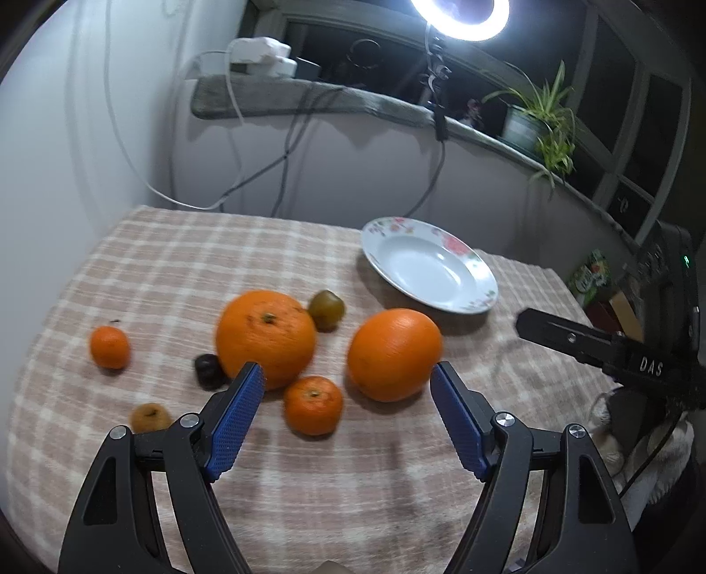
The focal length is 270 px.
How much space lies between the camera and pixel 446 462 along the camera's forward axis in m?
0.163

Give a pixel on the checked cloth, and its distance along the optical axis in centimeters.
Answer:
(185,264), 25.0 centimeters

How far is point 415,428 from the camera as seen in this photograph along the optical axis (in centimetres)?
18.1

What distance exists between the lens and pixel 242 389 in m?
0.090

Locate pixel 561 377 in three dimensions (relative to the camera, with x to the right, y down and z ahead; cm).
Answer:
(26.7, 10.5, 24.8)

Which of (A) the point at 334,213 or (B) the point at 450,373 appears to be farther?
(A) the point at 334,213

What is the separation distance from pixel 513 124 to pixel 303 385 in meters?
0.713

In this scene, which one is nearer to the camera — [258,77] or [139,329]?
[139,329]

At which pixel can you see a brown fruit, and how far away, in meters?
(149, 417), 0.118 meters

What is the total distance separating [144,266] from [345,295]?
22.5cm

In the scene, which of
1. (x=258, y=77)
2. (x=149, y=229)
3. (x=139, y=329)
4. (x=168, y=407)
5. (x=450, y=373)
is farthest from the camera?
(x=258, y=77)

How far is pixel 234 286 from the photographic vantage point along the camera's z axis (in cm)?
24.8

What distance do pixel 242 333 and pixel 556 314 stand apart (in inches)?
18.18

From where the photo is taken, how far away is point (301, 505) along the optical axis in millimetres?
125

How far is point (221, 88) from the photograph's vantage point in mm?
321

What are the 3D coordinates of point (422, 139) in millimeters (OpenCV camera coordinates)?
(138, -285, 432)

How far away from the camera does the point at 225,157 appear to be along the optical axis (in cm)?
42.1

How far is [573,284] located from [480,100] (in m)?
0.902

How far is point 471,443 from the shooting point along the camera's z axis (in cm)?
6.8
